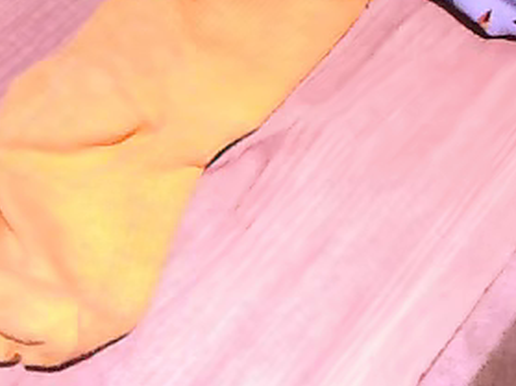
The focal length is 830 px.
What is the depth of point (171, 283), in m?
0.278
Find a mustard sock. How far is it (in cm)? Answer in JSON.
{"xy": [37, 272], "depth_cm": 25.2}
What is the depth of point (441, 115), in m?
0.329
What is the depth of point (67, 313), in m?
0.246
